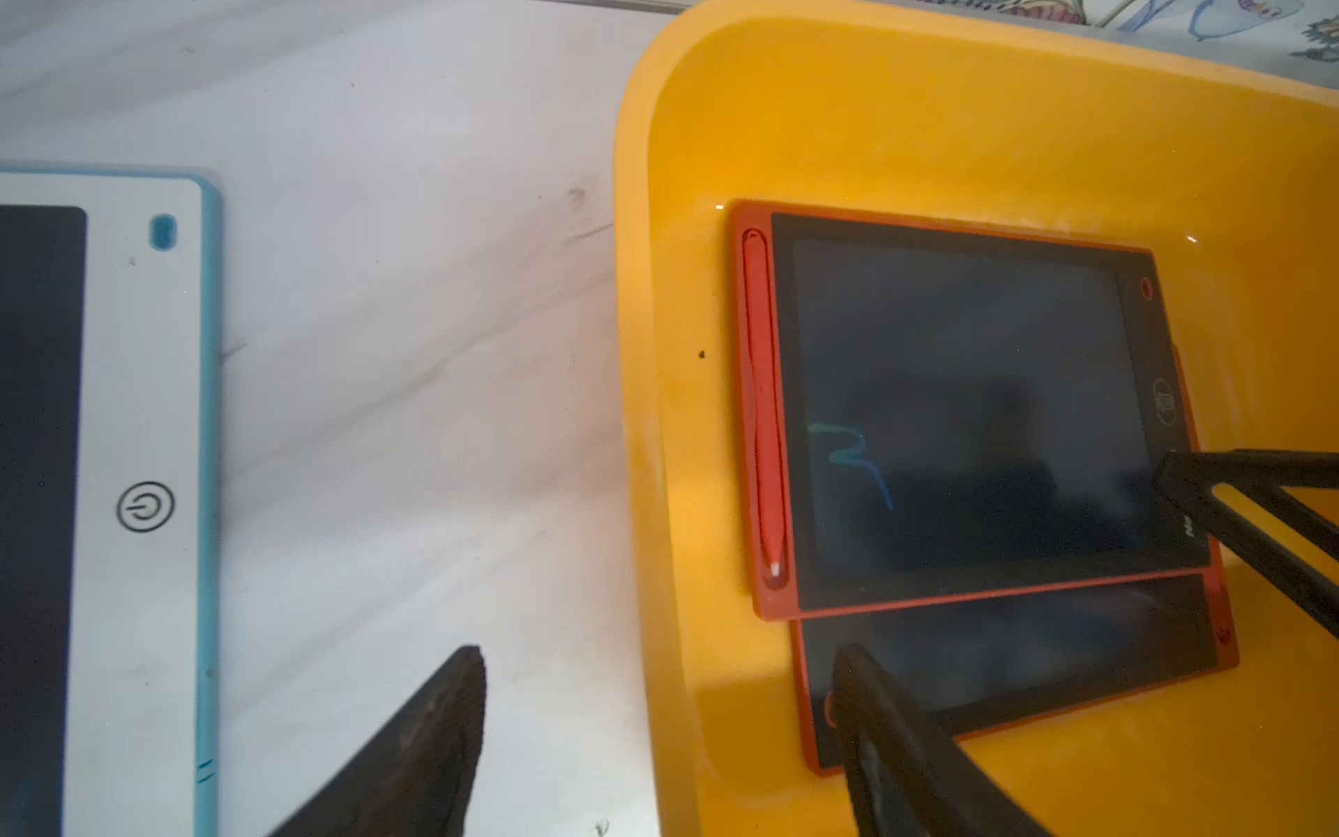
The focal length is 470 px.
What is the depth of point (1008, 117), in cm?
16.2
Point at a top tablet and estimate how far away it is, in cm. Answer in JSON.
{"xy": [964, 413], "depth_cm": 18.8}
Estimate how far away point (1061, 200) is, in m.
0.207
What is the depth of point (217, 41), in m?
0.153
